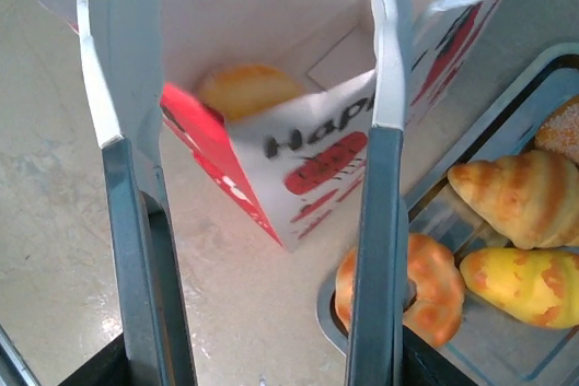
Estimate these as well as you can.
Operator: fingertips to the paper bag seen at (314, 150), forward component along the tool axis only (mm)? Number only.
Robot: 92
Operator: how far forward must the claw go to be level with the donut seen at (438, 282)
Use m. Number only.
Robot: 0.206
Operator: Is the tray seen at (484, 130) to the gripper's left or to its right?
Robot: right
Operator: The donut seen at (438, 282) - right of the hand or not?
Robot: Yep.
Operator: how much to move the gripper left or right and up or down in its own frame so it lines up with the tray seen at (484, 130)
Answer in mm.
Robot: right by 198, down by 50
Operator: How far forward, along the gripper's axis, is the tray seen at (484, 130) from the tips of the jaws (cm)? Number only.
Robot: 30.5
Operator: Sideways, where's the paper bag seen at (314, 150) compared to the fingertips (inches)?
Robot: right by 0.8
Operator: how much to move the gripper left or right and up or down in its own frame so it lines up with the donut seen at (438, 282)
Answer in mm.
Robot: right by 139, down by 145
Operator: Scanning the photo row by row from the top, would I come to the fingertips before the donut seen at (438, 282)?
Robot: Nope.
